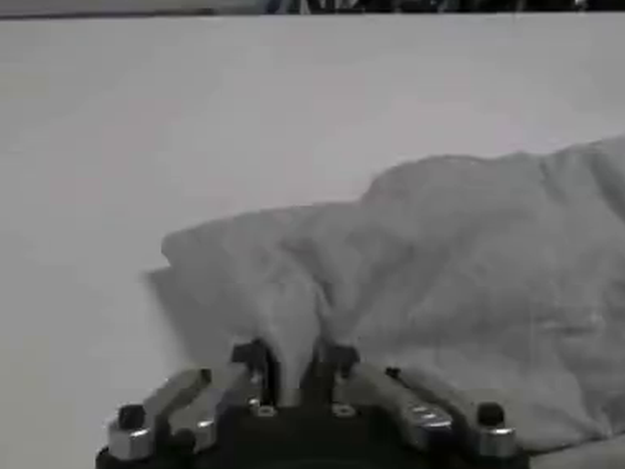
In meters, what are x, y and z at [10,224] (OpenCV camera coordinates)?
(-0.167, -0.005, 0.285)

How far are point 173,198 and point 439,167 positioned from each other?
0.520 ft

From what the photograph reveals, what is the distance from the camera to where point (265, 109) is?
0.44 m

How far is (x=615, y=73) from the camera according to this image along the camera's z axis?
0.62 meters

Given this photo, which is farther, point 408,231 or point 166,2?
point 166,2

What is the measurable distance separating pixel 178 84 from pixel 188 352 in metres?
0.29

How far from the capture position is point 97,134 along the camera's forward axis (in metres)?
0.37

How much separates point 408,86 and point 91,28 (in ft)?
1.05

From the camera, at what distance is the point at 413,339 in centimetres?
22.5

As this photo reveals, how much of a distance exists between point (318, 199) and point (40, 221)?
0.17m

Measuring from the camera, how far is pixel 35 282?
25.5 centimetres

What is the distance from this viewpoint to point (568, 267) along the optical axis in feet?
0.86

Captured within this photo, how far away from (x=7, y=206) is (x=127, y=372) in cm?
14.2

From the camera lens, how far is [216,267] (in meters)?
0.23

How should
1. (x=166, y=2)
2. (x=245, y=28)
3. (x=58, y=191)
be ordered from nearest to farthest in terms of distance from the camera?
(x=58, y=191), (x=245, y=28), (x=166, y=2)

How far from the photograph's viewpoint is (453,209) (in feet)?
0.91

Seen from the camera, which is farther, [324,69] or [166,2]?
[166,2]

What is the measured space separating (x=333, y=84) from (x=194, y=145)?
17.1 cm

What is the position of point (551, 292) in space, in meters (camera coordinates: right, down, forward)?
(0.104, 0.025, 0.249)

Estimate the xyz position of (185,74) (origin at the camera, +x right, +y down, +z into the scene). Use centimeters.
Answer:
(-11.3, -14.1, 47.0)

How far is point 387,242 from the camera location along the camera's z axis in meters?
0.26

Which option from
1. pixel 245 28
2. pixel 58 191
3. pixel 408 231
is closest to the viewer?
pixel 408 231

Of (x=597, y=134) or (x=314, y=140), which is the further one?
(x=597, y=134)
